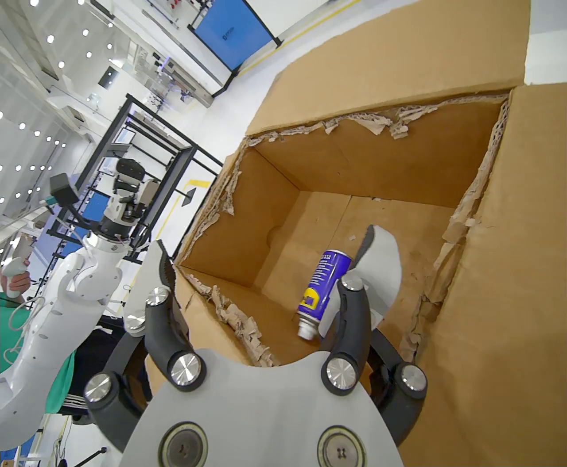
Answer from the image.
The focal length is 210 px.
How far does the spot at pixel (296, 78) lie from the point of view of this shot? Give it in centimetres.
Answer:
29.0
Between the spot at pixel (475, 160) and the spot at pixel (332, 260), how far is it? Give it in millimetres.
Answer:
177
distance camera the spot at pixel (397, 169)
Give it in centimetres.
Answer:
23.0
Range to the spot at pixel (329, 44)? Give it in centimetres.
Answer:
25.7
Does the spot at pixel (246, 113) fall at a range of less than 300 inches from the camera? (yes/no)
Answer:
Yes
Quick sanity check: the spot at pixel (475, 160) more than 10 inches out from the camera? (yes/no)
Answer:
No
